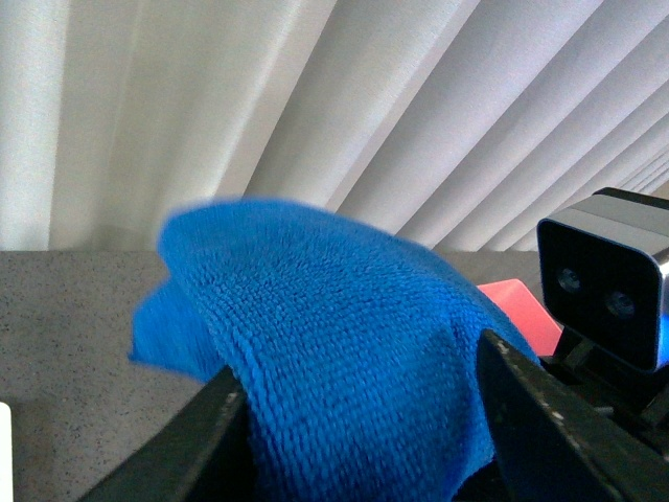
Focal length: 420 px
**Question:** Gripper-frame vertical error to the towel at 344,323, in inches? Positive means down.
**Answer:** -0.4

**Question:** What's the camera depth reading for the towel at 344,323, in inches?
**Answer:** 3.6

